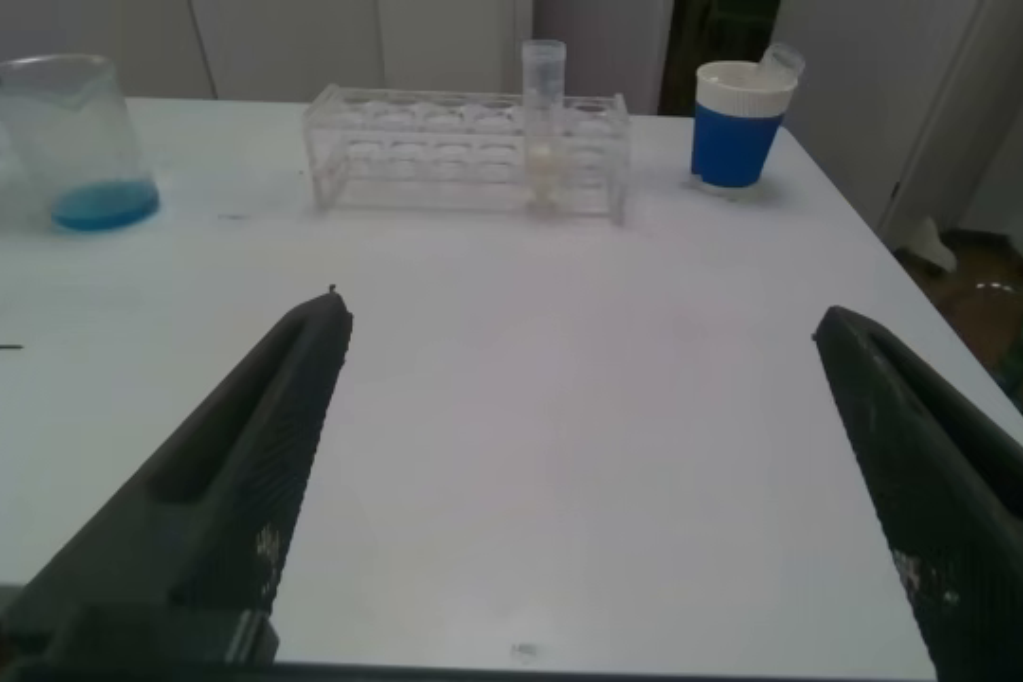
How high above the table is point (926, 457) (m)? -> 0.173
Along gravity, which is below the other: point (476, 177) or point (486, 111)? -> point (476, 177)
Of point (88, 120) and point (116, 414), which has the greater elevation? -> point (88, 120)
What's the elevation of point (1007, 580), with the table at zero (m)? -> 0.174
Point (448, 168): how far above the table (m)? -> 0.020
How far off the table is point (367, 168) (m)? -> 0.016
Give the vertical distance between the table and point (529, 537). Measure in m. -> 0.000
